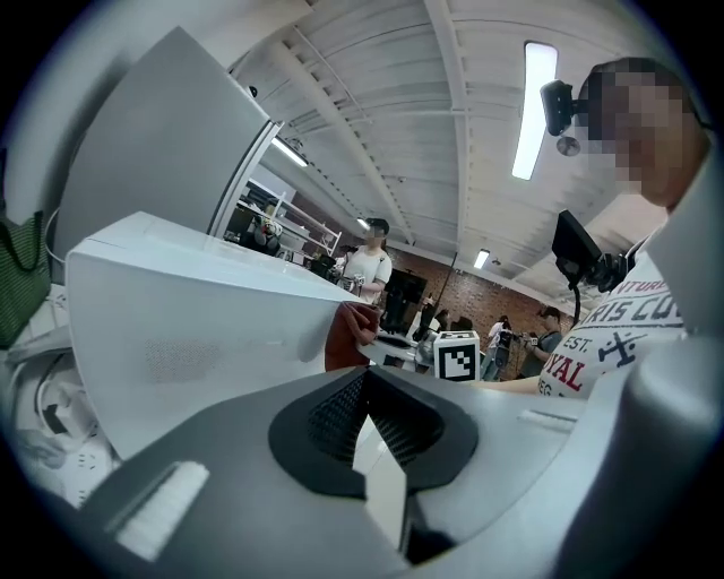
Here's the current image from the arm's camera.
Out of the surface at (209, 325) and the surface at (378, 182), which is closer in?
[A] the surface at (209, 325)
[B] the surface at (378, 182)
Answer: [A] the surface at (209, 325)
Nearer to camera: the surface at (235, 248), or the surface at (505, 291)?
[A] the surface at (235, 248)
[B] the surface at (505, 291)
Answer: [A] the surface at (235, 248)
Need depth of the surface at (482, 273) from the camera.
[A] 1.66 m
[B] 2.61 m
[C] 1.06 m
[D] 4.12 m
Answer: [D] 4.12 m
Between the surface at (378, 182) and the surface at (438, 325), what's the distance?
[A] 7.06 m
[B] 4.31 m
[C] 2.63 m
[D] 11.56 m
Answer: [C] 2.63 m
